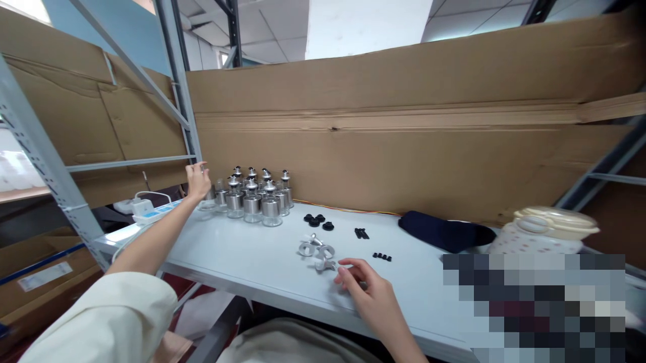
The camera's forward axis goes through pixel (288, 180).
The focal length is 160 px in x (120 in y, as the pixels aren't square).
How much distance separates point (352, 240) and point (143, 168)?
0.703 metres

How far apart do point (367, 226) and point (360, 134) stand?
362 mm

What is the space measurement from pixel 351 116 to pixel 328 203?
1.265ft

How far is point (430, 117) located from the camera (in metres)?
0.428

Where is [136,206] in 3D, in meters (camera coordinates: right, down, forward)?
(-0.451, 0.102, 0.473)

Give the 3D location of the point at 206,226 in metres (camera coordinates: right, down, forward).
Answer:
(-0.244, 0.180, 0.474)

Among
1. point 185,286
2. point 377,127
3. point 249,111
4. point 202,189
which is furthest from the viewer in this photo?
point 185,286

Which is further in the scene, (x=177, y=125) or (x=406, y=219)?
(x=177, y=125)

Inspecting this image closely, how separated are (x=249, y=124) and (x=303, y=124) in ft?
0.625

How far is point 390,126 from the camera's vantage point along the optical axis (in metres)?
0.457

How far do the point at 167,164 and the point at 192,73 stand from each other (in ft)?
1.397

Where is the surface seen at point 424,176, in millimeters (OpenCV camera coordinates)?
(404, -16, 473)

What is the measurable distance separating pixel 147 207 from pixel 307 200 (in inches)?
20.88

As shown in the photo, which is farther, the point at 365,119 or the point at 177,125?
the point at 177,125

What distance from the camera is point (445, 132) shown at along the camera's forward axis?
42.9 cm

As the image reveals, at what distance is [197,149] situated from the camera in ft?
2.144

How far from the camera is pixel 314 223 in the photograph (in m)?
0.468

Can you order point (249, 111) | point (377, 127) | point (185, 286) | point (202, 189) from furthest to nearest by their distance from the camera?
1. point (185, 286)
2. point (249, 111)
3. point (377, 127)
4. point (202, 189)

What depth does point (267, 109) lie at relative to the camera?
52.5cm

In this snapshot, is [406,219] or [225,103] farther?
[225,103]

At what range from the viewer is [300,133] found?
530mm

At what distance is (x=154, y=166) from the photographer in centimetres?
56.0

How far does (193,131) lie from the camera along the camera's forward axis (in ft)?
2.035
